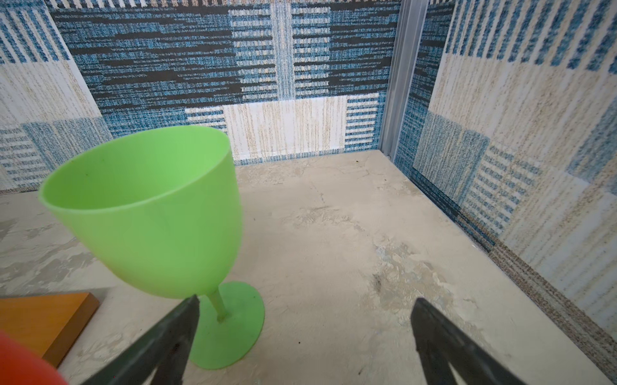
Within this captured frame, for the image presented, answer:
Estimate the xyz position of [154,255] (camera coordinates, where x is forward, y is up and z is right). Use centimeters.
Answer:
(9.9, -2.8, -6.9)

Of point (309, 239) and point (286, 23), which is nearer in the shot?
point (309, 239)

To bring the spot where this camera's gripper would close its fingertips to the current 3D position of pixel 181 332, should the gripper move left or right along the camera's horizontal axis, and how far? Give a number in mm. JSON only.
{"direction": "left", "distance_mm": 46}

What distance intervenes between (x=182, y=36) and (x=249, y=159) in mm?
231

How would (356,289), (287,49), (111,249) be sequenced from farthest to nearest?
(287,49) > (356,289) > (111,249)

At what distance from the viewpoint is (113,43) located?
1.137 feet

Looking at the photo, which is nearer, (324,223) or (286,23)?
(324,223)

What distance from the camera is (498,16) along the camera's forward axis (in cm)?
26.1

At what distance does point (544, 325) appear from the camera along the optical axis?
19.9cm

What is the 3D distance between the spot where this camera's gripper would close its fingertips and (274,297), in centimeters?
14.7

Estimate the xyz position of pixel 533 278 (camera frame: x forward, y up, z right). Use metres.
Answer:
(0.262, -0.100, 0.277)

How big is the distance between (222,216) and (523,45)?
0.353 metres

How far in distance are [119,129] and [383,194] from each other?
1.639ft

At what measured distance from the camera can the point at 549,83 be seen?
22.3 cm

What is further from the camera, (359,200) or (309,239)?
(359,200)

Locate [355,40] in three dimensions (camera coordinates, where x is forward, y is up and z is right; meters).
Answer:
(0.406, 0.263, 0.094)

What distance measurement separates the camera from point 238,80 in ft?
1.334

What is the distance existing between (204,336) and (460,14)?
0.490m

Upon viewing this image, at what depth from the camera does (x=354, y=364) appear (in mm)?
181

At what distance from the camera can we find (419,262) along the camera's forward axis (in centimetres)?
25.5

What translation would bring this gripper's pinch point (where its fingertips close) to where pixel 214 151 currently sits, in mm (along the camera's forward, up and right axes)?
(50, 75, -59)

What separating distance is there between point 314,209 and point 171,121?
32.7 centimetres

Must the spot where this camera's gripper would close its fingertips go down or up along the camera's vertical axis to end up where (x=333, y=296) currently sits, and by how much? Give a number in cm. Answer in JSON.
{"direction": "down", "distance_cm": 5.4}

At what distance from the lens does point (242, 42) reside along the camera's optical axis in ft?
1.239

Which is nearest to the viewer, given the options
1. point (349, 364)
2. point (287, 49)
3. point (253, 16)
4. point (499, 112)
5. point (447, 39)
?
point (349, 364)

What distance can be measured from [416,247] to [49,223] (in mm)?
528

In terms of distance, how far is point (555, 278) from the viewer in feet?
0.790
